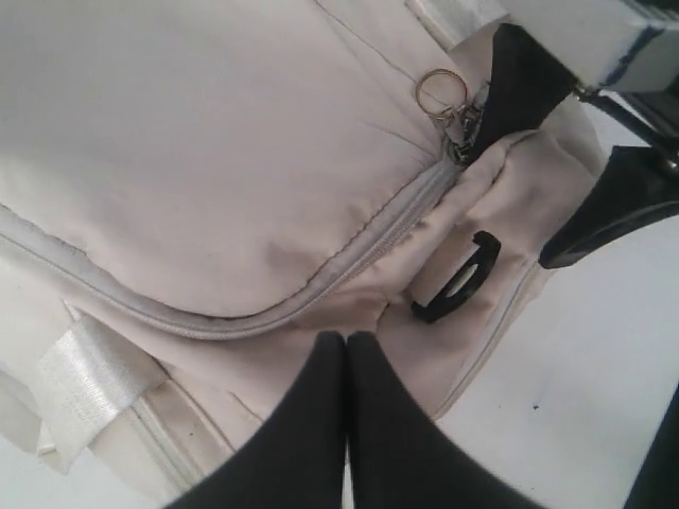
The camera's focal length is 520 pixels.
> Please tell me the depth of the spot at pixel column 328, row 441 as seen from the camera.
About 7.5 cm.
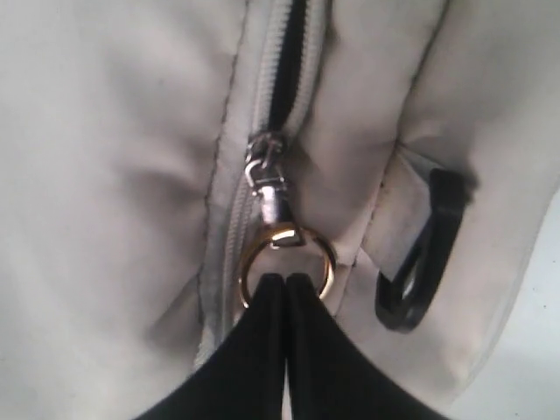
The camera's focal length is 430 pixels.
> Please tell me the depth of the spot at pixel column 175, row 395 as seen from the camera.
About 6.5 cm.
